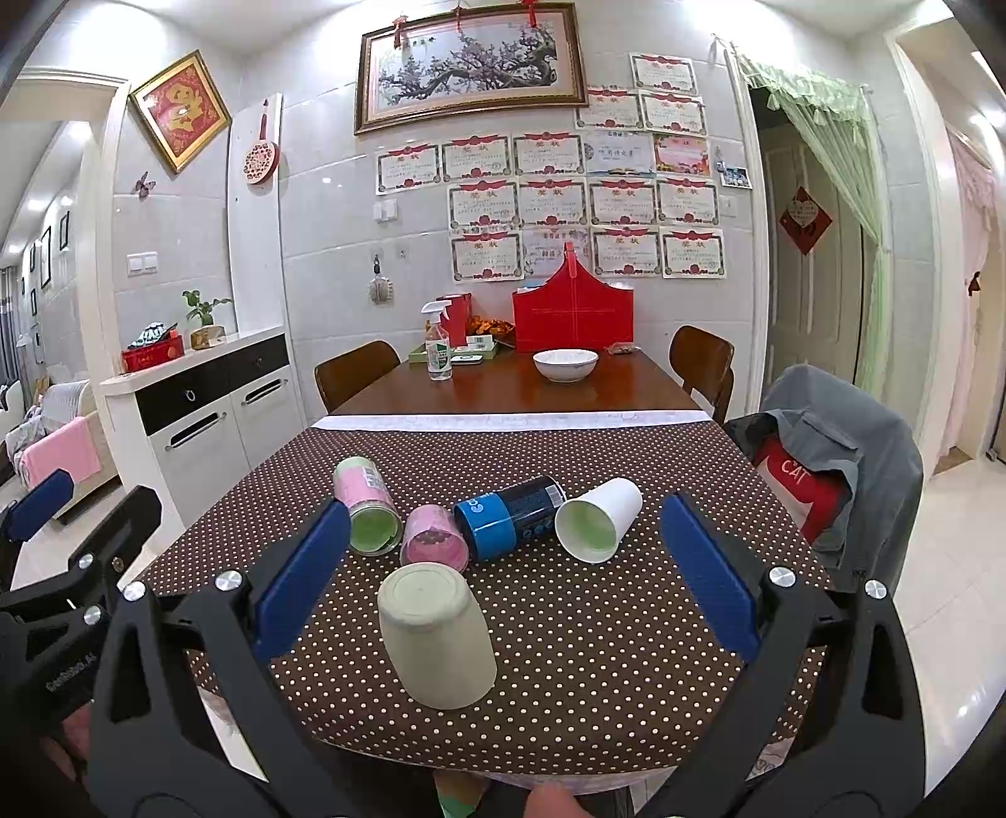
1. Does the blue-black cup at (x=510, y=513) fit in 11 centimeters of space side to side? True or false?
true
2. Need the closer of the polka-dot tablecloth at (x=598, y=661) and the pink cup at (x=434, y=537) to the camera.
the polka-dot tablecloth
